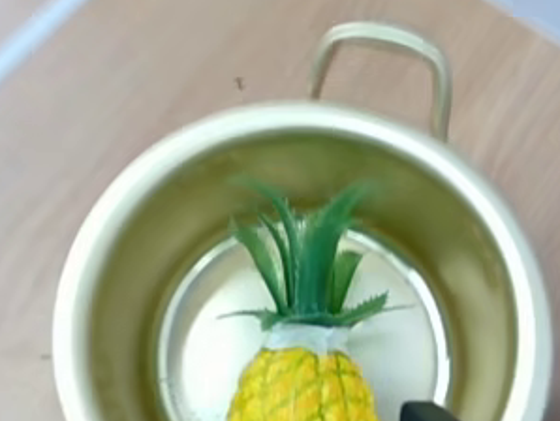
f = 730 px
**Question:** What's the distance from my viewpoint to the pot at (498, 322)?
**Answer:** 0.25 metres

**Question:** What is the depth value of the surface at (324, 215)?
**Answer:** 0.28 metres

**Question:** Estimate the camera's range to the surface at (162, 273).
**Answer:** 0.29 metres

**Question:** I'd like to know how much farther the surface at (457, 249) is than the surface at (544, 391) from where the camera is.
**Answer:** 0.04 metres

